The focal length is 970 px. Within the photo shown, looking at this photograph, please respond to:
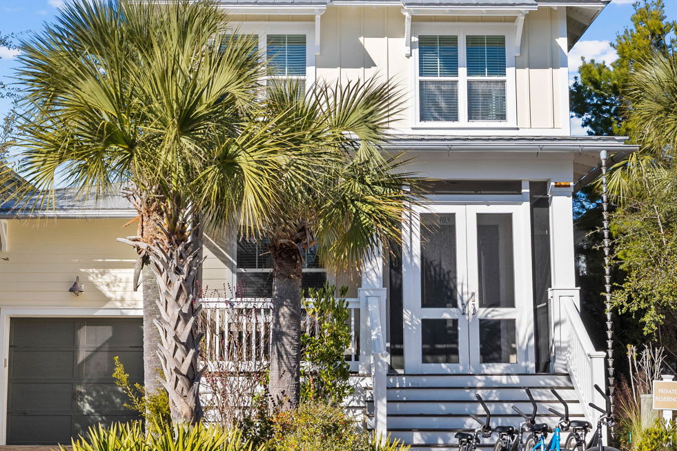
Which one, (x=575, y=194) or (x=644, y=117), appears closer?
(x=644, y=117)

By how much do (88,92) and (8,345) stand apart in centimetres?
929

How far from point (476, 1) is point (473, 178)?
144 inches

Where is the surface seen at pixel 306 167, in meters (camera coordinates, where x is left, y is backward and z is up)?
(0.31, -9.16, 0.54)

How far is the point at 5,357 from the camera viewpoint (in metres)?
16.4

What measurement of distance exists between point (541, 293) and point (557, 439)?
520 cm

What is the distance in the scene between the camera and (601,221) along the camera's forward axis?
67.9 ft

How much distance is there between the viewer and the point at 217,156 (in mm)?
8647

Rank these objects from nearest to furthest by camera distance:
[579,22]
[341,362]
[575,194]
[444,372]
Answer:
1. [341,362]
2. [444,372]
3. [579,22]
4. [575,194]

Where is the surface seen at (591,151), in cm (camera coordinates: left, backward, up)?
(-382, -1470, 112)

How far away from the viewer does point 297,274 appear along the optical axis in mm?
10992

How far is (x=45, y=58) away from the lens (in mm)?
8835

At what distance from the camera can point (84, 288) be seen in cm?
1652

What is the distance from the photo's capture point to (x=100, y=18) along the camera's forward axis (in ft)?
29.3

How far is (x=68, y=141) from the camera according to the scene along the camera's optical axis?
28.1 ft

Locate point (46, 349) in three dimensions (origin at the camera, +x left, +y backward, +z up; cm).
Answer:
(497, -1654, -211)

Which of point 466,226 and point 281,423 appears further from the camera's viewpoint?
point 466,226

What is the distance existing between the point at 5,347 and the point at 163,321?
8.78 metres

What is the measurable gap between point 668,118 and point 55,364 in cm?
1074

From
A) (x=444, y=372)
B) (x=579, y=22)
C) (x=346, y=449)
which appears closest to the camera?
(x=346, y=449)

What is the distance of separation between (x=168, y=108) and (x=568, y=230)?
8055 millimetres

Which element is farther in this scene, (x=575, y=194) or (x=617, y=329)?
(x=575, y=194)

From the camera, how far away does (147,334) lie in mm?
11360
